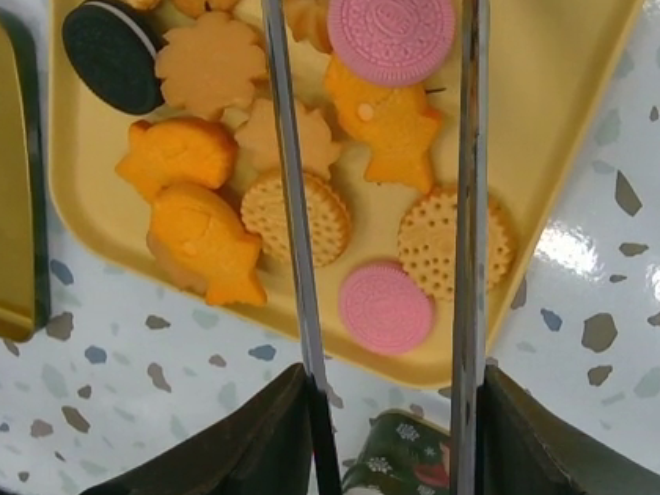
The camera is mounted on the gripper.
**Question:** Relative to the orange fish-shaped cookie at pixel 197,228, how far left/right, up/down and forward/back is the black cookie at pixel 110,44, using the camera's directions? (Unit: centimeters) Round it. Positive means right and up and forward.
**Answer:** -3, 7, -2

**Question:** Pretend the robot grabs the round lattice biscuit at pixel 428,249 and brings it to the black cookie at pixel 110,44. Does the gripper carry it left or right in the frame?
**Answer:** left

**Question:** Does the width of the orange fish-shaped cookie at pixel 197,228 exceed 1 centimetre? Write 1 for yes and 0 for no.
**Answer:** 1

**Question:** If the round lattice biscuit were slid to the black cookie at pixel 110,44, which way would it move in the image, down or up?
**Answer:** up

